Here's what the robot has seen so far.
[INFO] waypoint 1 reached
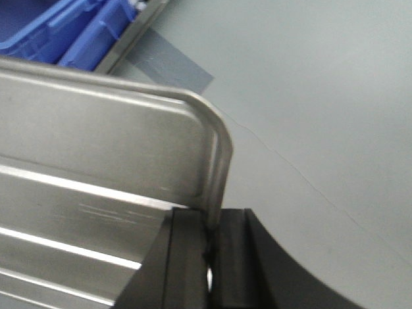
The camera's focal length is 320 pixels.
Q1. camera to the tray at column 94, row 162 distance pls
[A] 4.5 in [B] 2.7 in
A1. [A] 4.5 in

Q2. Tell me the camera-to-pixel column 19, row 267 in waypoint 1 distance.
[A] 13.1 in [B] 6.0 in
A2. [B] 6.0 in

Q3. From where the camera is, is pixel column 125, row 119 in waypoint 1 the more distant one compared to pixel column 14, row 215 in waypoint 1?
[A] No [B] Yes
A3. [A] No

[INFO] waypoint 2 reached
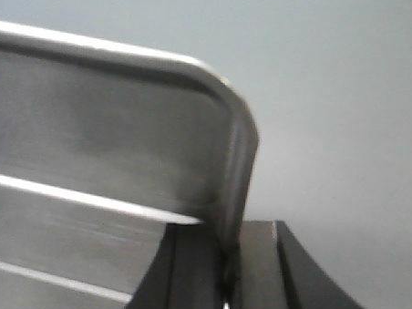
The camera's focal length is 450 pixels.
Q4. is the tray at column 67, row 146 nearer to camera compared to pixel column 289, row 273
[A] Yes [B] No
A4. [B] No

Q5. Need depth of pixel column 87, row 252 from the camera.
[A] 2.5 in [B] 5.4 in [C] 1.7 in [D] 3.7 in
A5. [B] 5.4 in

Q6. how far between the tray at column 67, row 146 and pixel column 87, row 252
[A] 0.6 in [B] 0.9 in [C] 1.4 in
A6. [C] 1.4 in

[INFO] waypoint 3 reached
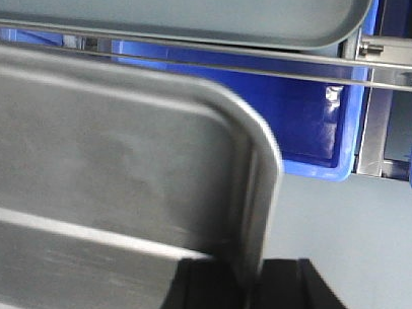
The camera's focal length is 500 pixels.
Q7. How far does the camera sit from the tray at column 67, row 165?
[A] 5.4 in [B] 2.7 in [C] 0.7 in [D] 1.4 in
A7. [A] 5.4 in

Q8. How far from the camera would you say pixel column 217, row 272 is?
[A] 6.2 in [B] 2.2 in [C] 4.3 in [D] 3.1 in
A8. [C] 4.3 in

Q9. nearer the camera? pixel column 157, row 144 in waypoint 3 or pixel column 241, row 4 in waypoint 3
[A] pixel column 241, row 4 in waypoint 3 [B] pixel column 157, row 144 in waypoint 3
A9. [B] pixel column 157, row 144 in waypoint 3

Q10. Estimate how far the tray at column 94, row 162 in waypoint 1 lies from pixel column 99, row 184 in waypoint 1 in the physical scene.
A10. 0.4 in

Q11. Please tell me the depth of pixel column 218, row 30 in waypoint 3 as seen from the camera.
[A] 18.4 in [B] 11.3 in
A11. [B] 11.3 in

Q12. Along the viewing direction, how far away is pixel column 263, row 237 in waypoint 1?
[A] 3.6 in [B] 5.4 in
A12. [A] 3.6 in

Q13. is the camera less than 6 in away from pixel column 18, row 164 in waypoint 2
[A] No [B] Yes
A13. [B] Yes

